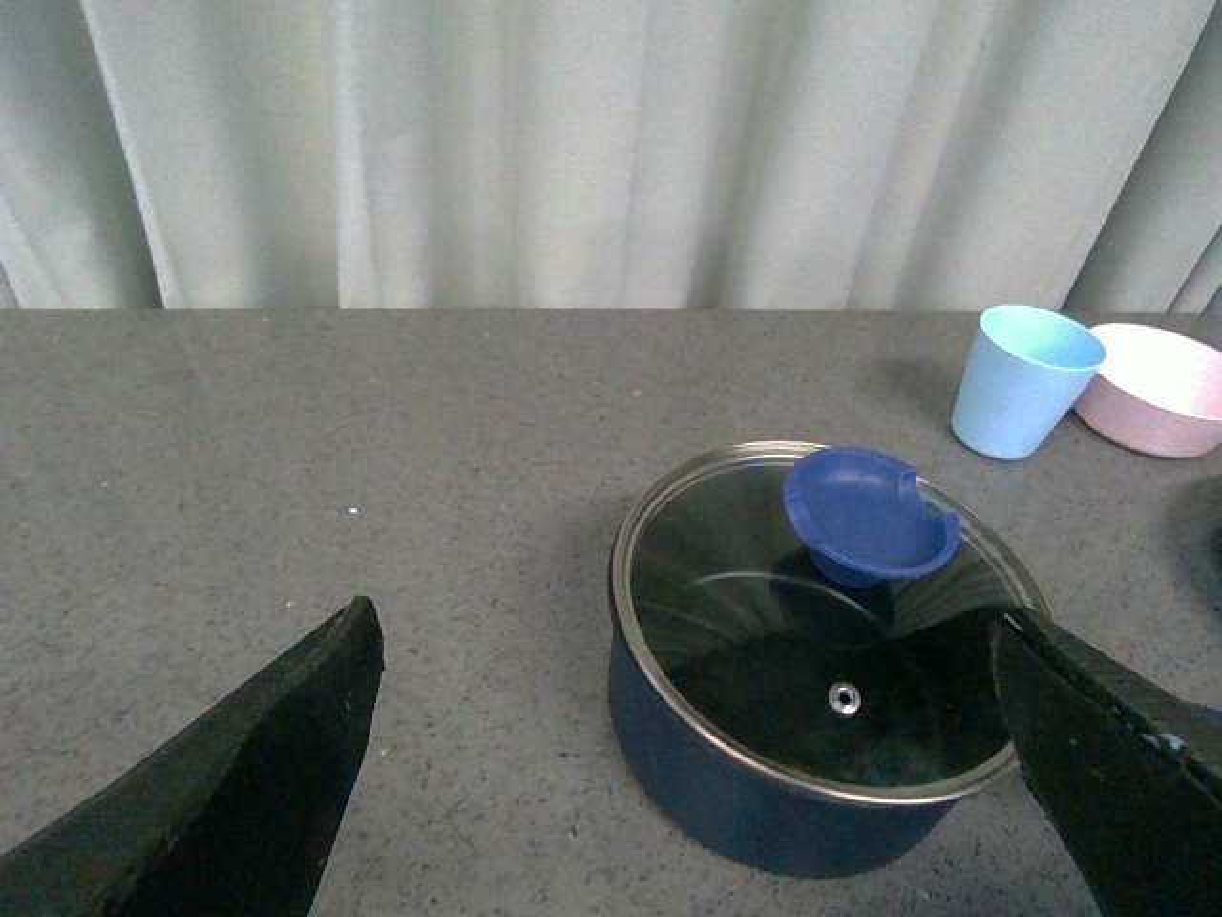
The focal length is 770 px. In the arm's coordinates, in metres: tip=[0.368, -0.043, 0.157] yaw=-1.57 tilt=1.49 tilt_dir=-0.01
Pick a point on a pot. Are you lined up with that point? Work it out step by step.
Pot: at (804, 717)
Going straight down, the gripper lands: below the picture
Gap right in the picture ≈ 0.097 m
Gap up in the picture ≈ 0.145 m
Picture right, in the arm's axes = (cos(yaw), sin(yaw)) = (cos(-1.57), sin(-1.57)) = (0.001, -1.000)
Picture up, in the arm's axes = (-sin(yaw), cos(yaw)) = (1.000, 0.001)
Move = gap right × picture right + gap up × picture up = 0.097 × (0.001, -1.000) + 0.145 × (1.000, 0.001) = (0.145, -0.097) m
Goal = tip + move = (0.368, -0.043) + (0.145, -0.097) = (0.513, -0.140) m
Length of the move = √(0.145² + (-0.097)²) = 0.174 m
Lined up (within 0.02 m)? 0.174 ≥ 0.02, so no
